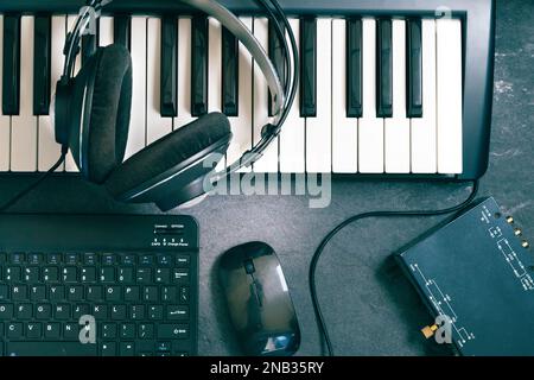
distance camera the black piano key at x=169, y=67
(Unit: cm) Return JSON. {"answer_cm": 90.2}
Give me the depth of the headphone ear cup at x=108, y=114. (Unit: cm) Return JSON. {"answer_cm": 81.8}
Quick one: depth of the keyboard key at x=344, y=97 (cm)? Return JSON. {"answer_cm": 91.2}
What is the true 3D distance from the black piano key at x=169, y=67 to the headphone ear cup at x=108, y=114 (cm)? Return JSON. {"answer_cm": 10.5}
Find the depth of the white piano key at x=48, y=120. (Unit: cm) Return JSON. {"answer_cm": 90.3}
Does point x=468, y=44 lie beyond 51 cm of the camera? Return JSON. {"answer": true}
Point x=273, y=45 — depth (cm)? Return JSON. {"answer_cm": 90.9}
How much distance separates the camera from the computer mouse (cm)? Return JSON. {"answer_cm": 90.1}
